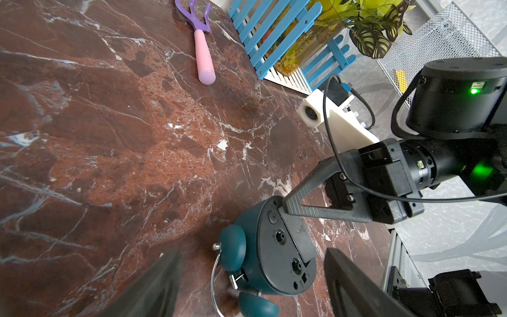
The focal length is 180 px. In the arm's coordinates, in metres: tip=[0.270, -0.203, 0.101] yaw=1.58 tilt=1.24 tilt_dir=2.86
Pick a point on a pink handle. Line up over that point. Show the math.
Pink handle: at (203, 56)
Where the gripper would land: (183, 276)
Gap right in the picture ~ -0.046 m (measured in the arm's xy plane; from this camera angle, the point appears right of the landing spot)
Gap up in the picture ~ 0.265 m
Picture right, in the arm's axes = (cos(yaw), sin(yaw)) = (cos(1.58), sin(1.58)) = (-0.009, 1.000)
Picture up, in the arm's axes = (-sin(yaw), cos(yaw)) = (-1.000, -0.009)
Move = gap right * picture right + gap up * picture up = -0.046 * (-0.009, 1.000) + 0.265 * (-1.000, -0.009) = (-0.265, -0.048) m
Goal = tip + move = (0.270, -0.203) + (-0.265, -0.048) = (0.005, -0.251) m
Length of the move = sqrt((-0.265)**2 + (-0.048)**2) = 0.269 m
Lined up to begin with (within 0.02 m)? 0.269 >= 0.02, so no
